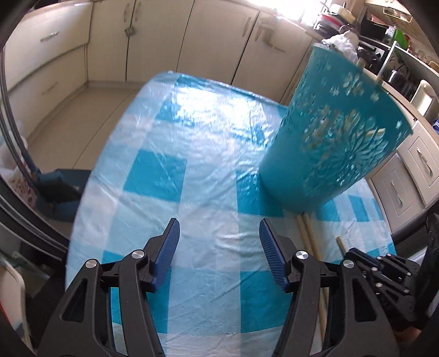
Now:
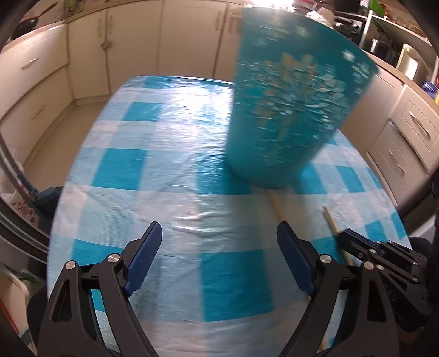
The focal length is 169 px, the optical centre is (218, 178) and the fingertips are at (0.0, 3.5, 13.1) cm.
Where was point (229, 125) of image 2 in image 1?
[269, 147]
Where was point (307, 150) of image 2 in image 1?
[342, 188]
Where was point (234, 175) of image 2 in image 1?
[269, 196]
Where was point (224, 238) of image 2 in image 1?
[260, 257]
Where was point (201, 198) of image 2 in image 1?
[242, 218]
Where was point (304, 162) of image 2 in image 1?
[334, 194]
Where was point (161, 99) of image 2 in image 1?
[196, 104]
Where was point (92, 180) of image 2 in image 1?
[125, 184]
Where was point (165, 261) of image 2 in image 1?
[209, 278]
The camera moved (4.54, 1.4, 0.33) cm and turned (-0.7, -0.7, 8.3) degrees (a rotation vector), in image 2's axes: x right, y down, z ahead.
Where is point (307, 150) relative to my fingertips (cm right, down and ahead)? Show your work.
In image 1: (342, 188)
Lens distortion: too large to triangulate
Estimated depth ~ 12.7 cm
Right of the camera ~ 7.6 cm
Down from the camera ~ -2.4 cm
From the fingertips = (right, down, depth) - fingertips = (7.6, -2.4, 12.7) - (0.0, 3.5, 13.1) = (7.6, -5.9, -0.4) cm
Between the fingers? no
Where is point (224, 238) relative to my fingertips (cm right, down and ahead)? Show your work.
In image 1: (260, 257)
Lens distortion: too large to triangulate
Estimated depth ~ 13.5 cm
Right of the camera ~ 0.5 cm
Down from the camera ~ 5.0 cm
From the fingertips = (right, down, depth) - fingertips = (0.5, 5.0, 13.5) - (0.0, 3.5, 13.1) = (0.5, 1.5, 0.4) cm
Between the fingers? maybe
